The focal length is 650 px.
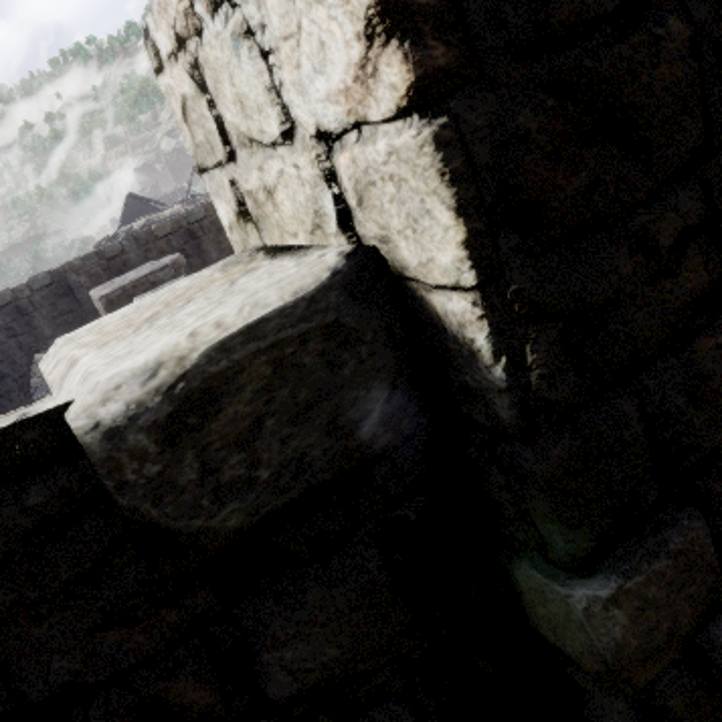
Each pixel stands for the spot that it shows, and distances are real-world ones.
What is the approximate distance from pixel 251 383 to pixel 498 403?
49 cm

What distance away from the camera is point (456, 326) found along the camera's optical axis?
128 cm

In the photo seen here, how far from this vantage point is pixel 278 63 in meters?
1.31

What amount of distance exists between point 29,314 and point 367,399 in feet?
66.0

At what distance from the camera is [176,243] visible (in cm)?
2045

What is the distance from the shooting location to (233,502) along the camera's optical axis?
131 centimetres

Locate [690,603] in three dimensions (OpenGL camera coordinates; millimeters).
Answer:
(724, -531, -1536)

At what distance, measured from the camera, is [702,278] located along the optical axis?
1.42 metres

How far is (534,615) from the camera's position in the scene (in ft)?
5.37

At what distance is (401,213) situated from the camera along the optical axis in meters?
1.23

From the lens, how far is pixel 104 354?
1.33m

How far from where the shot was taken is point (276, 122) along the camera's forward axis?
1459mm

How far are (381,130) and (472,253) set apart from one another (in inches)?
10.8

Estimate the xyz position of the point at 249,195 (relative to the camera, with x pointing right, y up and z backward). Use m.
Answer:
(-0.33, 0.49, -1.83)

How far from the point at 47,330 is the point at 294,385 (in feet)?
66.2

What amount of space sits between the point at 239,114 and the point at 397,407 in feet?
2.77

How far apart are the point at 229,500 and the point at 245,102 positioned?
3.10 ft

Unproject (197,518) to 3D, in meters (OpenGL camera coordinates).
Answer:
(-0.33, -0.31, -1.28)
